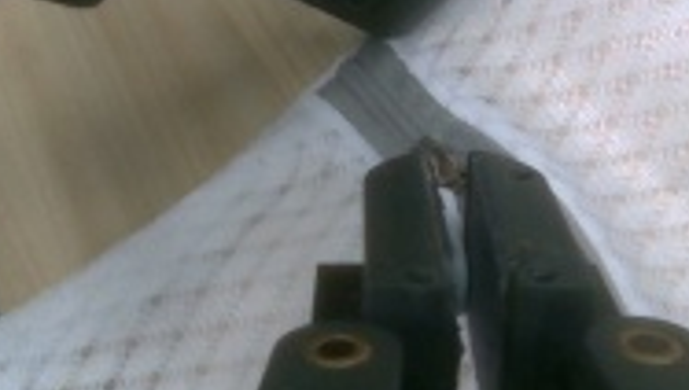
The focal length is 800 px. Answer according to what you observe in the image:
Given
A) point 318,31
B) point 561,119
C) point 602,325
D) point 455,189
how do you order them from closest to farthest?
point 602,325 → point 455,189 → point 561,119 → point 318,31

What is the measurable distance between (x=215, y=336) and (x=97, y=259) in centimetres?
3.3

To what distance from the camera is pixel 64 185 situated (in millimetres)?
168

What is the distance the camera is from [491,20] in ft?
0.44

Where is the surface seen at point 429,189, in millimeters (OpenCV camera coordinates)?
(10, -1, 92)

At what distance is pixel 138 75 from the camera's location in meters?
0.17

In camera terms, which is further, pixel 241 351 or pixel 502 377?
pixel 241 351

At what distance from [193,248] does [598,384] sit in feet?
0.31

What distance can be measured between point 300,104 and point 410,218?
0.06 meters

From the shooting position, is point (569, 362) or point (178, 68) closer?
point (569, 362)

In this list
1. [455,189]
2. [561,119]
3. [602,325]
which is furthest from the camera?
[561,119]

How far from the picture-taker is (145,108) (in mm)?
164

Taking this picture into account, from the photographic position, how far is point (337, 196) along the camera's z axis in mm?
138

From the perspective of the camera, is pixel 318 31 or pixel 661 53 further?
pixel 318 31

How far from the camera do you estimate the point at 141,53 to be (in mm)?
167

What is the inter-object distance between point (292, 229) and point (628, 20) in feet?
0.21

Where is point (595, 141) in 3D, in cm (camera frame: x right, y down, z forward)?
(4.0, -0.8, 12.4)

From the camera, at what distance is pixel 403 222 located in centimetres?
8.5

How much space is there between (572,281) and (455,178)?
0.130 ft

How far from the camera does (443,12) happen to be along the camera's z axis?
13.7cm

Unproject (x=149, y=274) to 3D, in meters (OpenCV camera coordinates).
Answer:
(-0.035, 0.014, 0.148)

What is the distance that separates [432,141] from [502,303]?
6.3 cm

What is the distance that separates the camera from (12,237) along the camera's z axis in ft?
0.56
